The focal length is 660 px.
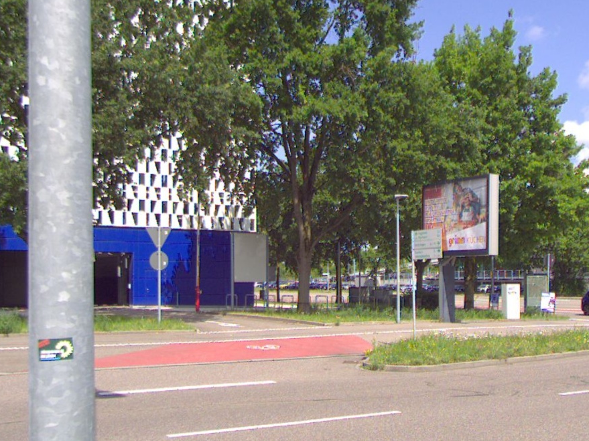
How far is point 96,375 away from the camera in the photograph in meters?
11.2

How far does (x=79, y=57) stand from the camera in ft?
6.21

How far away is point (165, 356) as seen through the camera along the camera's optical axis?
46.7 ft

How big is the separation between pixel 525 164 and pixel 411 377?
968 inches

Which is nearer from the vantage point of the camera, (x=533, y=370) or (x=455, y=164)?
(x=533, y=370)

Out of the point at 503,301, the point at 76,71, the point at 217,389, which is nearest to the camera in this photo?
the point at 76,71

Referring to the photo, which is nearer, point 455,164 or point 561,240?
point 455,164

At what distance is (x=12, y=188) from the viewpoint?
1.88 metres

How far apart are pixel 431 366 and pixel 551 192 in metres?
23.0

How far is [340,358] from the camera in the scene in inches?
559

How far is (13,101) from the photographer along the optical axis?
195cm

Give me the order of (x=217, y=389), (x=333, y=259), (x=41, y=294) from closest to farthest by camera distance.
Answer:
(x=41, y=294)
(x=217, y=389)
(x=333, y=259)

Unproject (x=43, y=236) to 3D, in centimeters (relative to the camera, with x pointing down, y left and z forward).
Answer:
(4, 70, 185)

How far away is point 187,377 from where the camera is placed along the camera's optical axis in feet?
36.8

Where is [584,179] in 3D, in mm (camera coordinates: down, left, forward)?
(-2217, -16468, 37693)

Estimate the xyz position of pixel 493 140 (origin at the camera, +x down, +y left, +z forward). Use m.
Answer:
(-3.78, -9.91, 33.18)

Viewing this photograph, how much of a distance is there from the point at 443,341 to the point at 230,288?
92.3ft

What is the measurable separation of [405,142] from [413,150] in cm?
63

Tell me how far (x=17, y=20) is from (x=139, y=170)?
3918 cm

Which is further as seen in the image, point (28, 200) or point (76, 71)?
point (76, 71)

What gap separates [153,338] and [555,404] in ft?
37.5

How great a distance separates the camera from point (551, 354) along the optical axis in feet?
47.8

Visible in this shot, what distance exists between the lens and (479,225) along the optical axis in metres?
24.1
